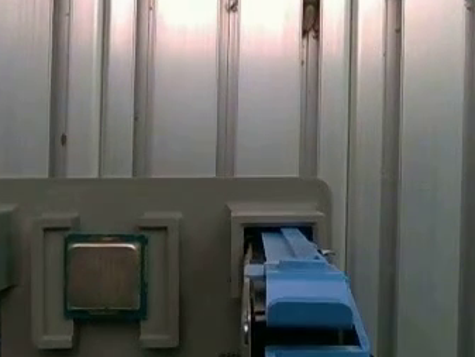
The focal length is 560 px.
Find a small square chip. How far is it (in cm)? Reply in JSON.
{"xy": [102, 263], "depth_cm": 24.6}
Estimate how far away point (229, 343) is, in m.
0.258
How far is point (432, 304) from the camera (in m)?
0.273
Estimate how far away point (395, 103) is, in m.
0.275
